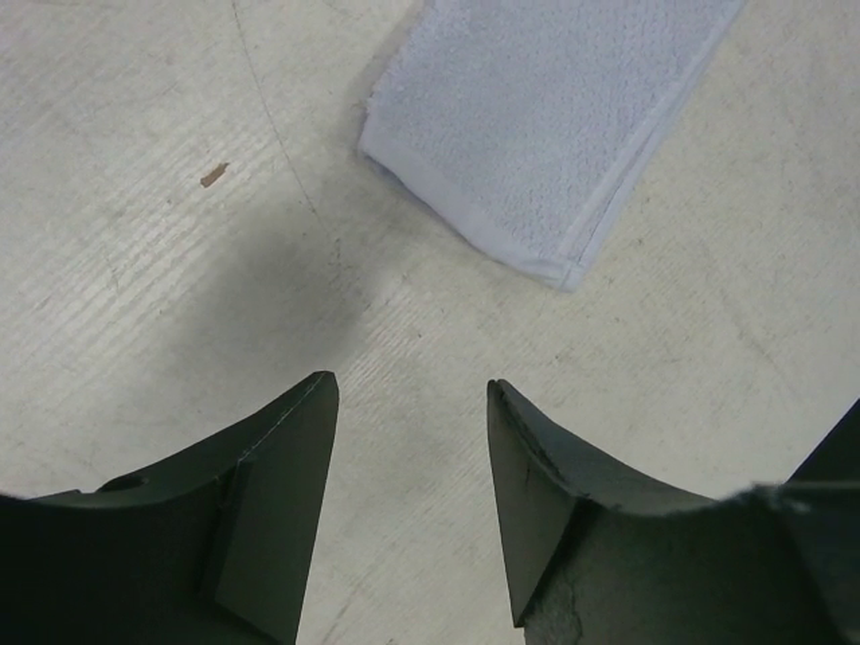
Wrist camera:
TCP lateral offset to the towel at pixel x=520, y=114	right: 4cm
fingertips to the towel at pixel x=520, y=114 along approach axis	13cm
